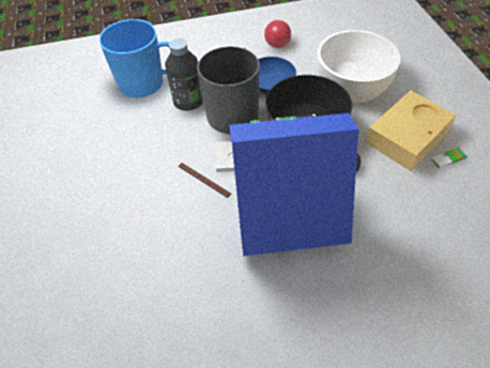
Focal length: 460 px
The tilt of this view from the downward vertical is 37 degrees.
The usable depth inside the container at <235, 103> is 11.1 centimeters.
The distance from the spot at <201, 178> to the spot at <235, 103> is 13.2 centimeters.
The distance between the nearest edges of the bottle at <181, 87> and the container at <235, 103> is 1.5 centimeters.
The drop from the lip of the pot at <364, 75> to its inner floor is 6.1 centimeters.
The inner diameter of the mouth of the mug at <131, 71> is 9.5 centimeters.
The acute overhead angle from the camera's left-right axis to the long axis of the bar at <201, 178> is 38 degrees.
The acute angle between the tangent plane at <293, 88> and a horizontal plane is 76 degrees.
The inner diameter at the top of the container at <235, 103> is 9.6 centimeters.
